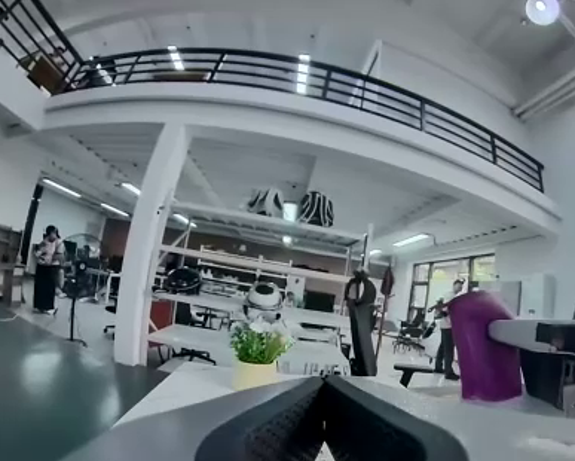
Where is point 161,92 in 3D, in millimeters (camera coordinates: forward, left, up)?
(2118, 1345, 1458)

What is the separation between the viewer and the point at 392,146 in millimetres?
2072

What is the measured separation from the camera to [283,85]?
8.329 ft

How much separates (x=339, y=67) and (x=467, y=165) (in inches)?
76.38

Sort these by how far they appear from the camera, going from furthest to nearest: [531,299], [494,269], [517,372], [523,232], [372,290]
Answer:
[494,269] → [523,232] → [531,299] → [372,290] → [517,372]

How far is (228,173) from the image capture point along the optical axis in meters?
3.663

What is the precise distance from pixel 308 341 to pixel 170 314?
1.737m

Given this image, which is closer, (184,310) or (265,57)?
(265,57)

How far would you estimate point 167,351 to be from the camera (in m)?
2.534

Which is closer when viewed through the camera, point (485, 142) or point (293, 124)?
point (293, 124)

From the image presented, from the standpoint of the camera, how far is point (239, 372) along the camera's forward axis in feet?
1.622

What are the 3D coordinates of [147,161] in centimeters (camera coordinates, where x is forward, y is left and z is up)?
(356.1, 235.8, 119.8)

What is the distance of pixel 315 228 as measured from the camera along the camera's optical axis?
1998 mm

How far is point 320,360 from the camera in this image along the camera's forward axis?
1.871 metres

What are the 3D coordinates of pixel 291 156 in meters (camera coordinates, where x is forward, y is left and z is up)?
(2.862, -0.044, 0.945)

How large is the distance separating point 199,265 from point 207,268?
0.256 metres

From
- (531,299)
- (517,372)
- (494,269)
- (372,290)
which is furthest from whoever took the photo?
(494,269)

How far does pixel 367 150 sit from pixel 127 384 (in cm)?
290.4

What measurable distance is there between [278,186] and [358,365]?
330.0 cm

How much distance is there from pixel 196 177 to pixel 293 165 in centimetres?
169.2

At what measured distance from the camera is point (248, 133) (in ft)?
6.949

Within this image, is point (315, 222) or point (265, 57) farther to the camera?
point (265, 57)

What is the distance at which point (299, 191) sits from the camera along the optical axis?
3.771 m
